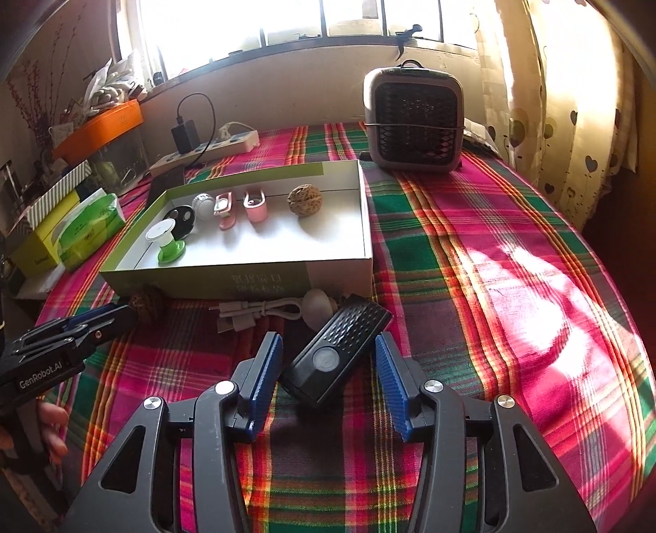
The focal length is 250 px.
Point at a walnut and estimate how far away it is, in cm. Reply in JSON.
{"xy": [306, 199], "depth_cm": 21.6}
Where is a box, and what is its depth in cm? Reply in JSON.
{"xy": [294, 241], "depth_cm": 20.9}
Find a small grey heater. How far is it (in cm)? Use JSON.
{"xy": [413, 108], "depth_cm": 22.1}
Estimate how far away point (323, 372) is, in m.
0.111
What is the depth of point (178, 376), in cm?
13.4
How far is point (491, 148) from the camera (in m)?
0.325
